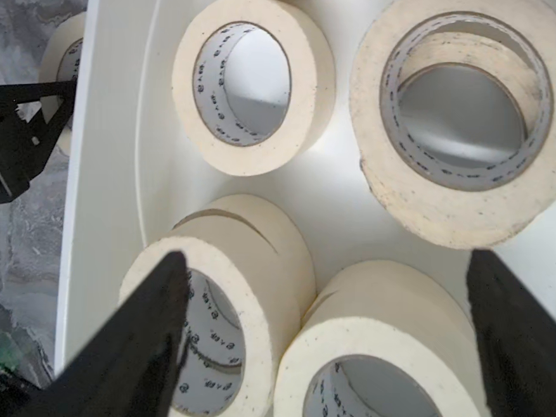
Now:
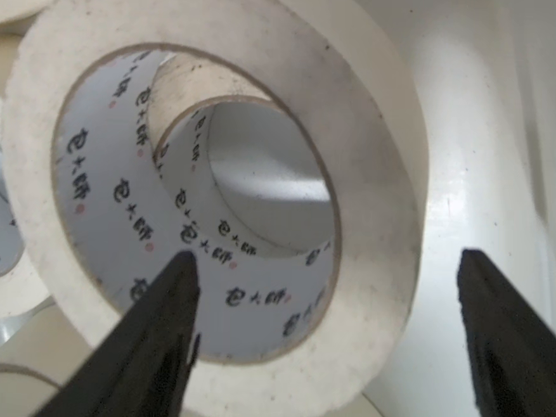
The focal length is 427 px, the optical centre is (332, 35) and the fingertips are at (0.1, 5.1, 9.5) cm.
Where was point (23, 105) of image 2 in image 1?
[384, 27]
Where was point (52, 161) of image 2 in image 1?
[387, 59]
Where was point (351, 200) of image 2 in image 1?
out of view
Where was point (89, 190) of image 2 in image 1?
[387, 84]
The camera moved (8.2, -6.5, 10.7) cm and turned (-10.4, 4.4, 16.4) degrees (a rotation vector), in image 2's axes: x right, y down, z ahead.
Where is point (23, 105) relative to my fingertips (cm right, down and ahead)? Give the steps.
In image 1: (384, 27)
Lens distortion: small
Without the rotation = (384, 27) rotated by (10.4, -4.4, -16.4) degrees = (337, -60)
Disparity in x = 337 - 23 = 314 px
Pixels from centre = 337 - 332 = 5 px
Depth = (focal length × move right - pixels from centre × move ahead) / disparity = (427 × 8.2 - 5 × 10.7) / 314 = (3501.4 - 53.5) / 314 = 3447.9 / 314 = 11.0 cm
Right of the camera = (x - centre x) × depth / focal length = (23 - 332) × 11.0 / 427 = -8.0 cm
Down from the camera = (y - centre y) × depth / focal length = (105 - 35) × 11.0 / 427 = 1.8 cm
From the fingertips = (right, down, depth) - fingertips = (-8.0, 1.8, 11.0) - (0.1, 5.1, 9.5) = (-8.1, -3.3, 1.5) cm
Between the fingers? no
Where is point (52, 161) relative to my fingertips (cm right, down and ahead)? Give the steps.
In image 1: (387, 59)
Lens distortion: small
Without the rotation = (387, 59) rotated by (10.4, -4.4, -16.4) degrees = (348, -30)
Disparity in x = 348 - 52 = 296 px
Pixels from centre = 348 - 332 = 16 px
Depth = (focal length × move right - pixels from centre × move ahead) / disparity = (427 × 8.2 - 16 × 10.7) / 296 = (3501.4 - 171.2) / 296 = 3330.2 / 296 = 11.3 cm
Right of the camera ≈ -7.4 cm
Down from the camera ≈ 3.1 cm
From the fingertips = (right, down, depth) - fingertips = (-7.4, 3.1, 11.3) - (0.1, 5.1, 9.5) = (-7.5, -2.0, 1.8) cm
Between the fingers? no
